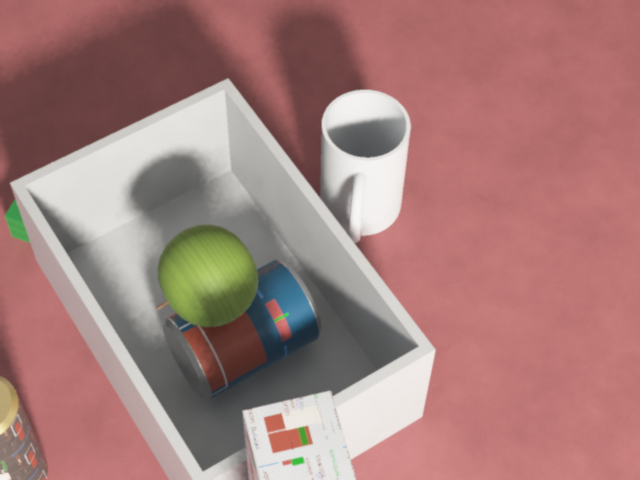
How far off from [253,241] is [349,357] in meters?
0.140

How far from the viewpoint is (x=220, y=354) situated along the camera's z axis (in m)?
0.989

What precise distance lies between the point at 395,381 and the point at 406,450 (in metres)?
0.106

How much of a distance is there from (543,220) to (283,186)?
0.250m

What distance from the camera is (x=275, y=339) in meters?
1.007

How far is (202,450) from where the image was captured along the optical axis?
3.336ft

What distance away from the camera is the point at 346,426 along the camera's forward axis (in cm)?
95.3

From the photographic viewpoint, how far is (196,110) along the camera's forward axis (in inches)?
41.80

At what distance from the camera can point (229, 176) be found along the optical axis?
3.796 feet

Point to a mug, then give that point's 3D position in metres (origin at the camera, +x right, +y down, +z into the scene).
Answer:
[358, 177], at (0.031, -0.051, 1.042)

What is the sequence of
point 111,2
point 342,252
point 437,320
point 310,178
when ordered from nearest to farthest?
point 342,252 < point 437,320 < point 310,178 < point 111,2

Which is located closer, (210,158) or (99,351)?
(99,351)

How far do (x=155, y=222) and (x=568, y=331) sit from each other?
1.219 ft

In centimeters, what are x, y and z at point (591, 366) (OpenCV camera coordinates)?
(22.7, 10.6, 106.4)

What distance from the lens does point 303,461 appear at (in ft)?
2.558

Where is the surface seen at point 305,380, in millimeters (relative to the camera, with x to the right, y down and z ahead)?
(-12, 116, 1051)

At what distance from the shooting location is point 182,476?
92.4 cm

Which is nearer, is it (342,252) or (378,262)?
(342,252)
